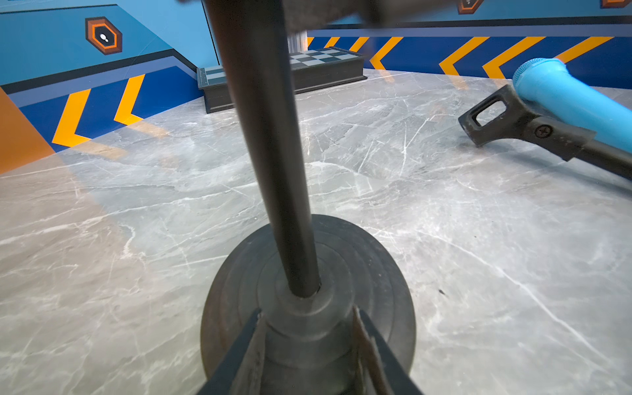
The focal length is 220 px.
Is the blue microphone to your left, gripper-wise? No
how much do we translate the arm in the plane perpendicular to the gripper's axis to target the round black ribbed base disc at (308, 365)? 0.1 centimeters to the left and 1.3 centimeters down
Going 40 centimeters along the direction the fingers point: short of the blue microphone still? No
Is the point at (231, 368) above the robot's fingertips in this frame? No
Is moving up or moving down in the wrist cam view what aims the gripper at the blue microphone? Up
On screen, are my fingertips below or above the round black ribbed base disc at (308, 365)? Above
